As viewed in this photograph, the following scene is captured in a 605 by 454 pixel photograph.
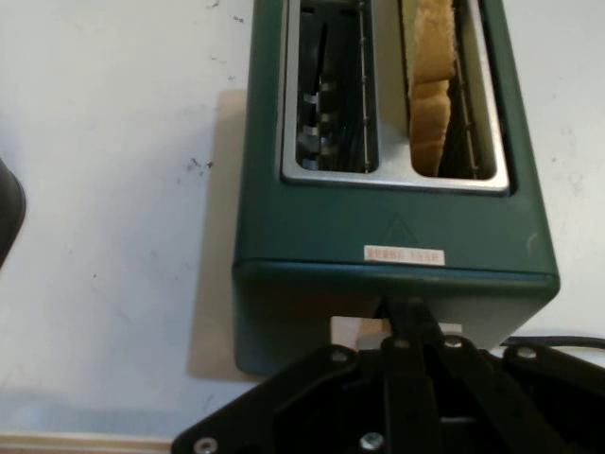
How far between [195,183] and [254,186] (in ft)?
0.625

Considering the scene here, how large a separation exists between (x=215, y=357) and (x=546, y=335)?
211mm

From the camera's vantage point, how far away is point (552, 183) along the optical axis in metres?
0.426

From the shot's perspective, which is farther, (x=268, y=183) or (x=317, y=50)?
(x=317, y=50)

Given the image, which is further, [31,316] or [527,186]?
[31,316]

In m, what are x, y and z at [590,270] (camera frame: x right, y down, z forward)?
(0.196, 0.031, 0.394)

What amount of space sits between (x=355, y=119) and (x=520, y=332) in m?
0.188

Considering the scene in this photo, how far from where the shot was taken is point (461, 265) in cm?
21.1

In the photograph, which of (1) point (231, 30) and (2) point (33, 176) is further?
(1) point (231, 30)

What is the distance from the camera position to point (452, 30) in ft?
0.674

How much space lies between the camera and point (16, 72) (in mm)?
434

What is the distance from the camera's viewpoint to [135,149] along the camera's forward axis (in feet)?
1.347

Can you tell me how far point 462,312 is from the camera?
0.748ft

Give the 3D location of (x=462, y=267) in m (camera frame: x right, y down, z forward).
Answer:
(0.058, 0.015, 0.210)

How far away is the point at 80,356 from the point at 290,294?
186 millimetres

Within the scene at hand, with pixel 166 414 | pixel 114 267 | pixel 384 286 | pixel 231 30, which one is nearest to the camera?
pixel 384 286

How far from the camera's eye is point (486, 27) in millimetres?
272

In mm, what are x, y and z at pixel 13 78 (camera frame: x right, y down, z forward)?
(-216, -111, 432)

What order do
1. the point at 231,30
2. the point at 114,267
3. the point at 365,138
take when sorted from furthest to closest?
the point at 231,30
the point at 114,267
the point at 365,138

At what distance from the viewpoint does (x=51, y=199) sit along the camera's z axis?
0.388 m

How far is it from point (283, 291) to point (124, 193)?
22.0 centimetres

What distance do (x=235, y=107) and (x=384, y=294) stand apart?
10.34 inches

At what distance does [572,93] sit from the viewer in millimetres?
467
